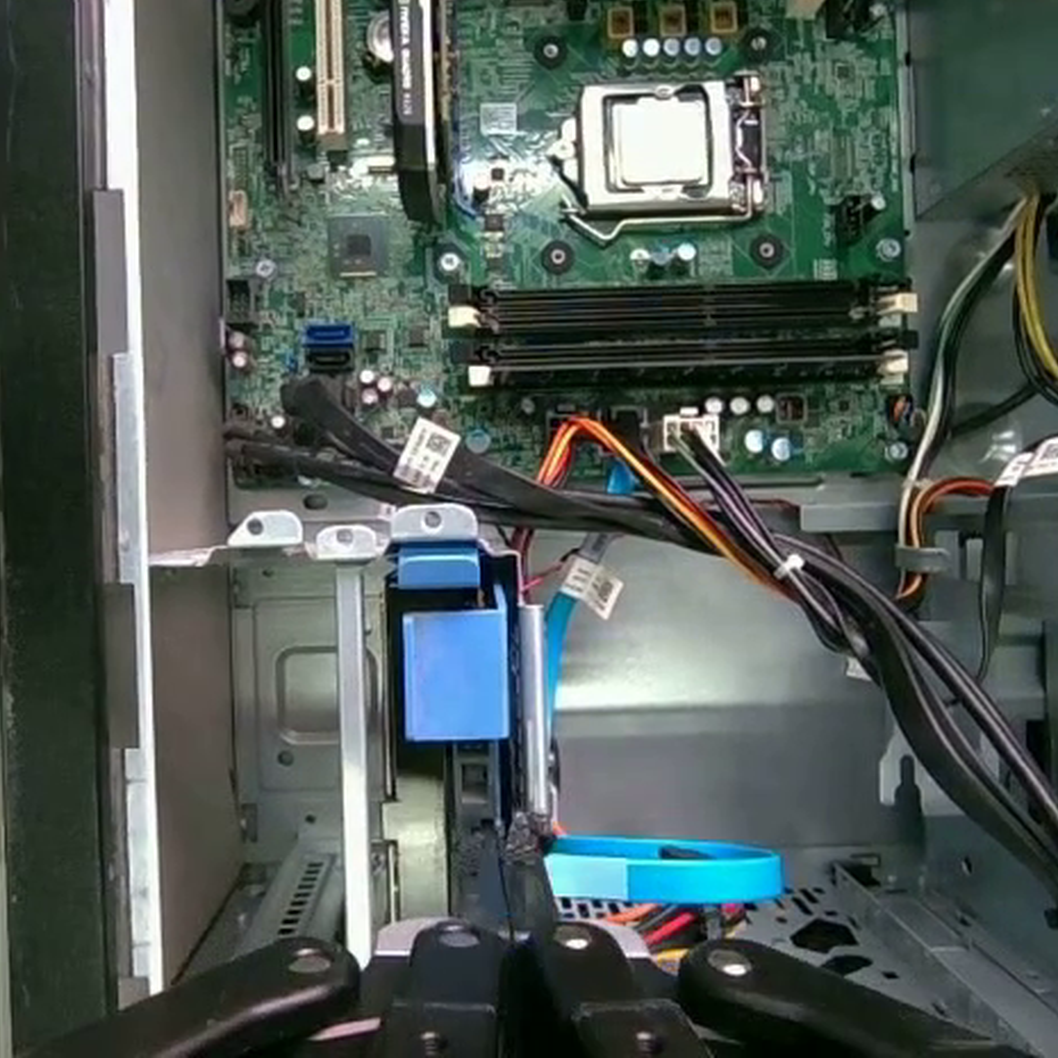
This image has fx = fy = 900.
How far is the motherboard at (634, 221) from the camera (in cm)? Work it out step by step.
Real size ≈ 24.3 cm
Opposite edges: (226, 221), (904, 221)
Size in pixels = 904 − 226 = 678 px
Depth = focal length × real size ÷ size in pixels = 900 × 24.3 ÷ 678 = 32.3 cm
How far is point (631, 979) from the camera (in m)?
0.10
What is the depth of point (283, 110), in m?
0.32
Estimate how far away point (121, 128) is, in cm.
17.4
